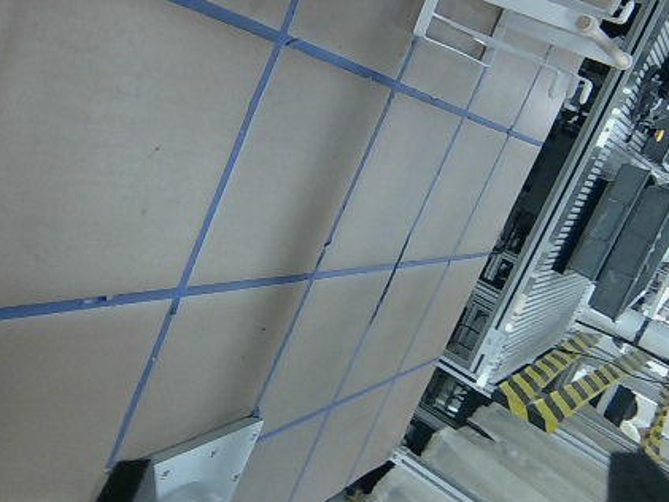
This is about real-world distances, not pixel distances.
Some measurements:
(1) Any idea how far point (97, 150) is from point (30, 413)?
Solution: about 22.0 centimetres
(2) what is distance of point (97, 150) to the camera
Solution: about 49.6 centimetres
(3) Measured from the camera, is point (102, 13) farther than point (258, 315)? (yes/no)
Solution: no
(4) Need the camera-distance difference: point (328, 475) minus point (270, 496).
Solution: about 18.9 centimetres
(5) Tell me the distance between the camera and point (30, 413).
Solution: about 57.1 centimetres
(6) For this image, determine the depth of point (420, 304).
Solution: about 126.0 centimetres
(7) How far from point (328, 475) is point (270, 496)?
Solution: about 20.8 centimetres
